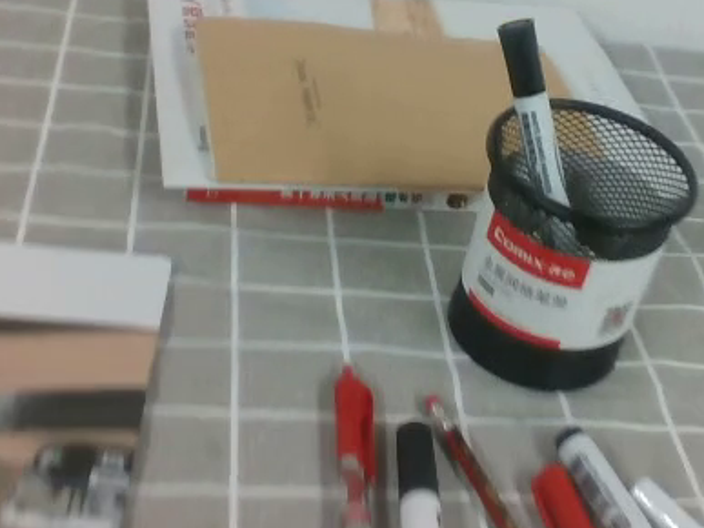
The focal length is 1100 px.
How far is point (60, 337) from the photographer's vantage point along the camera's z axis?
0.46 meters

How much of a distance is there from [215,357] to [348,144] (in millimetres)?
147

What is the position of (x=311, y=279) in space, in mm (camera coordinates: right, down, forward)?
(-19, 7, 516)

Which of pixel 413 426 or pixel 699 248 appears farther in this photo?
pixel 699 248

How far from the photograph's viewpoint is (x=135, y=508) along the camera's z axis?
0.41m

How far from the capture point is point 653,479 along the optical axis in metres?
0.45

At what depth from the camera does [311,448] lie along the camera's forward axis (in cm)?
44.1

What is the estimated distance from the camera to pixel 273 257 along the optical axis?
0.52 m

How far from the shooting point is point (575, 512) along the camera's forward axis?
42.3 centimetres

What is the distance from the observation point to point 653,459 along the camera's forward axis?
46.4 centimetres

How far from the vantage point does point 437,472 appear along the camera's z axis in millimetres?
428

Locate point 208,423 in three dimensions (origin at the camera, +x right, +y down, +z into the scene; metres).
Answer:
(-0.057, 0.063, 0.443)

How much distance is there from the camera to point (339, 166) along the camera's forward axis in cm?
54.6

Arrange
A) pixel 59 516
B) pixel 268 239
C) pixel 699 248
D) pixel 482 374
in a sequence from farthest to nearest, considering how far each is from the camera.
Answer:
1. pixel 699 248
2. pixel 268 239
3. pixel 482 374
4. pixel 59 516

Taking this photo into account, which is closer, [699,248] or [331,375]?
[331,375]

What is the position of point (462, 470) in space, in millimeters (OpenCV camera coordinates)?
(44, 82, 443)

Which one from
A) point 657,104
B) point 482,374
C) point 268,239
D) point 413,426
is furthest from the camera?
point 657,104

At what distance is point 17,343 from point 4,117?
0.548ft

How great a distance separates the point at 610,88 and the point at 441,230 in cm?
18.0

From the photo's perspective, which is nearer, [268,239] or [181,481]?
[181,481]

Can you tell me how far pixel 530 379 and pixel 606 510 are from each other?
0.07 metres

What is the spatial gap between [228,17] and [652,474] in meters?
0.36

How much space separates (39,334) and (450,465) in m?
0.17
